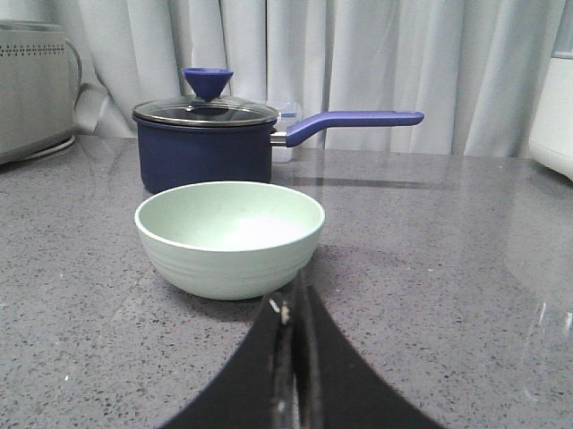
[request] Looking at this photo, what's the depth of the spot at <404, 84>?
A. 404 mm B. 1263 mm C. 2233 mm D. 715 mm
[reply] D
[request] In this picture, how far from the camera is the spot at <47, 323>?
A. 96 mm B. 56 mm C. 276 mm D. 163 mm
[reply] C
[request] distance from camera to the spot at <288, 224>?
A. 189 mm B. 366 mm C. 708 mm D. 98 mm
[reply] B
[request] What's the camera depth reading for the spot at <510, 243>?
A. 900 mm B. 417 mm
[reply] B
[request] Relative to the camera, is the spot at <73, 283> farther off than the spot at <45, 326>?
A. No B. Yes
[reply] B
